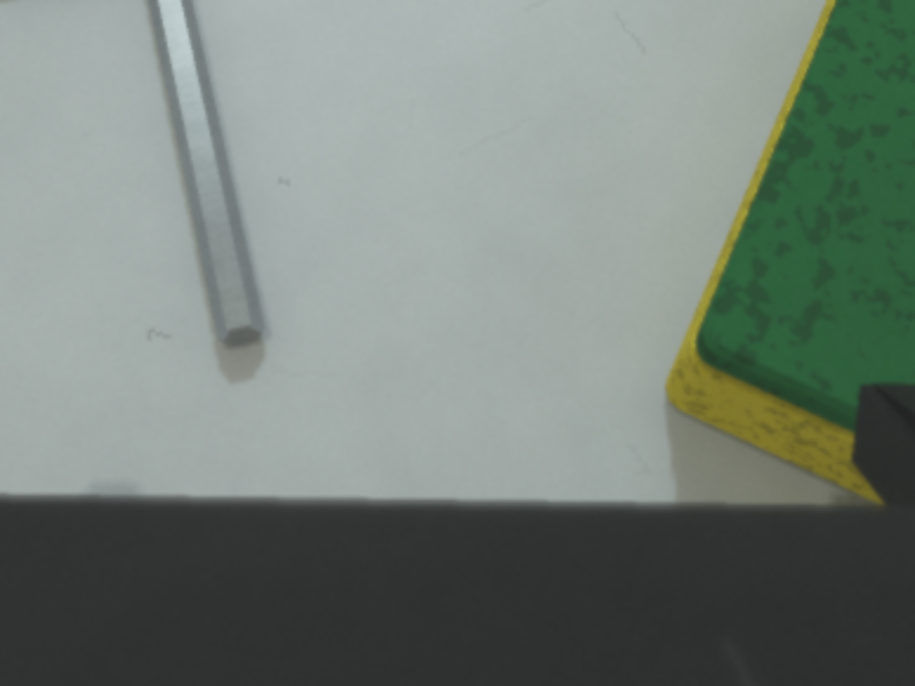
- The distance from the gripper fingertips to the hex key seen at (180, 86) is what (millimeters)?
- about 79 mm
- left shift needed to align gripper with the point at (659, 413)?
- no
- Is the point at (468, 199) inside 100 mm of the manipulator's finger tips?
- yes
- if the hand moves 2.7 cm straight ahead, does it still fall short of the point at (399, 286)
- yes
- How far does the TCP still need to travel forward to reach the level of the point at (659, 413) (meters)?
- about 0.041 m
